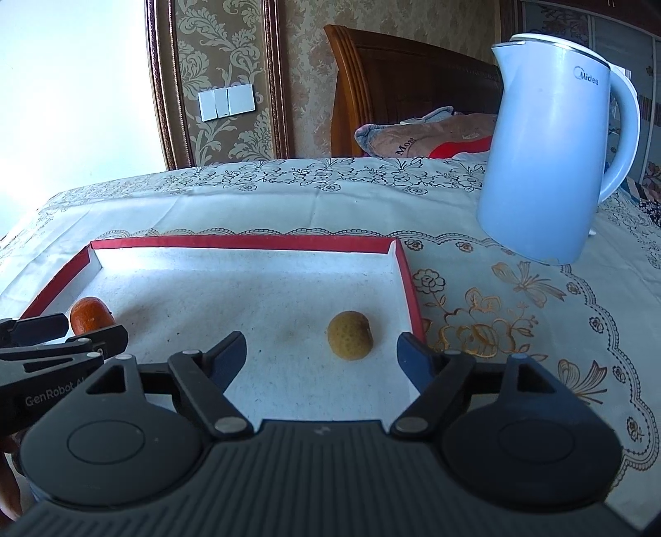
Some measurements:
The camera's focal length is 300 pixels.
distance camera to the point at [315, 213] (mm) = 355
distance camera to the point at [311, 42] (mm) = 906
distance camera to the point at [200, 146] (mm) = 809
distance camera to the point at [460, 183] (mm) = 425
